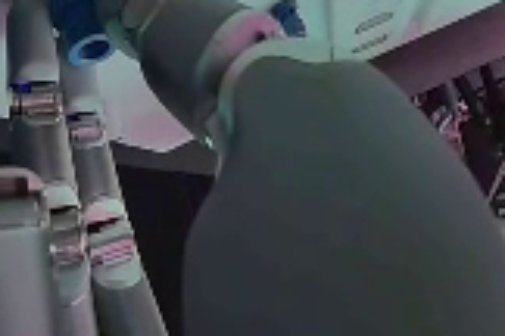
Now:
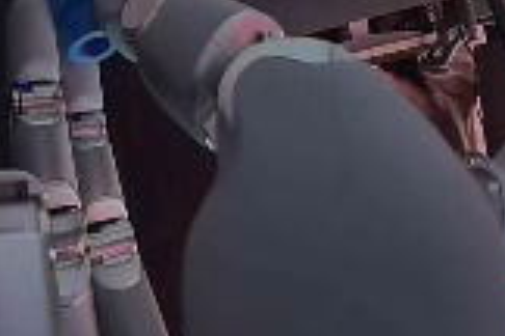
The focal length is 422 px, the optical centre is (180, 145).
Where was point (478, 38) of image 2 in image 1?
[462, 115]
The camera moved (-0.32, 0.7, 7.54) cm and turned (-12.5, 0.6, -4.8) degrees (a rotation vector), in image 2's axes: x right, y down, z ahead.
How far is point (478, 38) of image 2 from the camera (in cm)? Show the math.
Same point in image 1: (462, 115)
Lens distortion: too large to triangulate
Depth ≈ 116.0 cm
